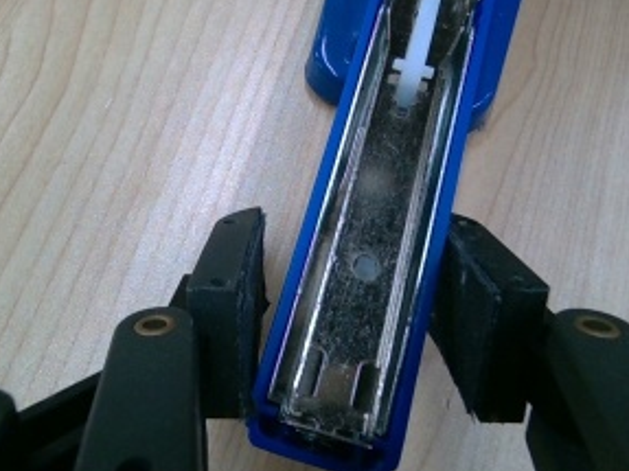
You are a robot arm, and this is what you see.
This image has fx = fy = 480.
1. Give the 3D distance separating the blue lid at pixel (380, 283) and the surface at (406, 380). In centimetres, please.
About 1.7 centimetres.
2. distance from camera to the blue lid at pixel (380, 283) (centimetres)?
Approximately 8.5 centimetres.
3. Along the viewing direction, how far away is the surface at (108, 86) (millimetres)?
126 millimetres.
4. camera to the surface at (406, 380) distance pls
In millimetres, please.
Roughly 79 millimetres from the viewpoint.
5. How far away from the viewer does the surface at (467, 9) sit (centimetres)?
Roughly 9.6 centimetres from the viewpoint.
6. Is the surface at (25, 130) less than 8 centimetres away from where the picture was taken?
No
